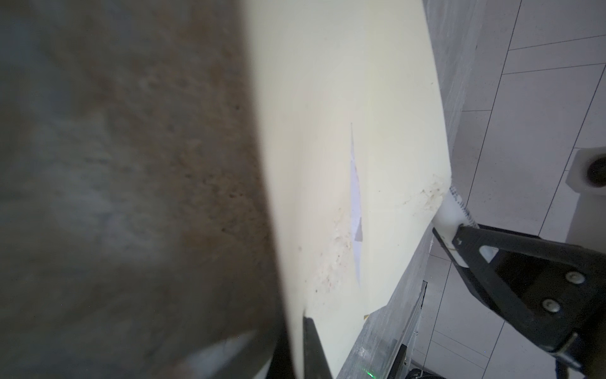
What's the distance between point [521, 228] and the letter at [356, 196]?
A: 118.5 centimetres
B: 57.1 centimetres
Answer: B: 57.1 centimetres
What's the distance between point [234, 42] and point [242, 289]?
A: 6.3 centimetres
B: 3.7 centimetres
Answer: A: 6.3 centimetres
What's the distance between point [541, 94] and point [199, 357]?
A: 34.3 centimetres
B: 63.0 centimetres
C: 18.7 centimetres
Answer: B: 63.0 centimetres
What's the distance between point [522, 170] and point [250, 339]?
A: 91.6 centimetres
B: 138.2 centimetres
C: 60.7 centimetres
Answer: C: 60.7 centimetres
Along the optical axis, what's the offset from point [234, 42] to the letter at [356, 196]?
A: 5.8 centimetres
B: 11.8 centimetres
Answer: A: 5.8 centimetres
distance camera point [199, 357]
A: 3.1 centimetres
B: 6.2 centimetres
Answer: B: 6.2 centimetres
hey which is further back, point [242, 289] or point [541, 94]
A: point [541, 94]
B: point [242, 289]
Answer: A: point [541, 94]
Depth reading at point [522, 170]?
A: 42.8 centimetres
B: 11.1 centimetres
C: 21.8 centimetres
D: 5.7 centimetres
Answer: A: 42.8 centimetres
